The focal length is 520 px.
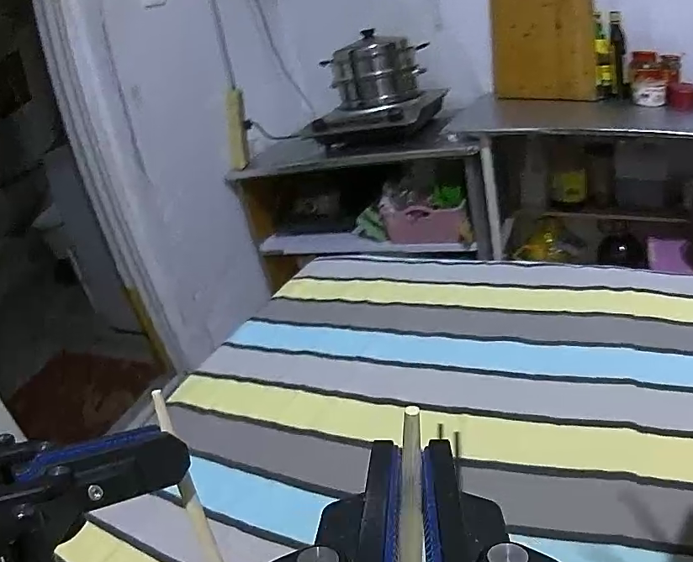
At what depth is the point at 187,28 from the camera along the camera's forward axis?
4.233 feet

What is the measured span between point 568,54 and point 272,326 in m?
1.220

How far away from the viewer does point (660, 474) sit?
0.290 metres

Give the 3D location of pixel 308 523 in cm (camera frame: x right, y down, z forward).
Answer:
(-3.1, 17.3, 34.2)

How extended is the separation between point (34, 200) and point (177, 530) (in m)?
3.409

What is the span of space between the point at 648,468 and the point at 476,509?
290mm

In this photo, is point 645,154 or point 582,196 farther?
point 582,196

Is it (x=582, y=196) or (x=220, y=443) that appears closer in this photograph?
(x=220, y=443)

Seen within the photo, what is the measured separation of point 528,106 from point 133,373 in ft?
5.531

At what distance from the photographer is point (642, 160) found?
50.22 inches

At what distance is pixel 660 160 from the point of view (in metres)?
1.256

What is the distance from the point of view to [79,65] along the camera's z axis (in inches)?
43.44

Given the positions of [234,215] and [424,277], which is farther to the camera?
[234,215]

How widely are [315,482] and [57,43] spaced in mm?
1308

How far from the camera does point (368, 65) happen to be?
132.3 cm

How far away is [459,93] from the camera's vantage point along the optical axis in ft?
5.146

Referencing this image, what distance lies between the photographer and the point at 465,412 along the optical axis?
40.3 centimetres

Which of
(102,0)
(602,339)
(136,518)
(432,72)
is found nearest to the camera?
(136,518)

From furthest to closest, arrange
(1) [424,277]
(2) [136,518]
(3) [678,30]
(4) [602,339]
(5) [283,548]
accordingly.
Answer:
(3) [678,30] → (1) [424,277] → (4) [602,339] → (2) [136,518] → (5) [283,548]

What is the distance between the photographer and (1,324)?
9.056 ft

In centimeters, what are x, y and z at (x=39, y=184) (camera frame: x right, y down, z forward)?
(-205.8, -67.8, 298.4)

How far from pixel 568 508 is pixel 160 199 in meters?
1.259

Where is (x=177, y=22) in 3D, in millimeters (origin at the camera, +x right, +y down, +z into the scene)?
(-482, -722, 1260)
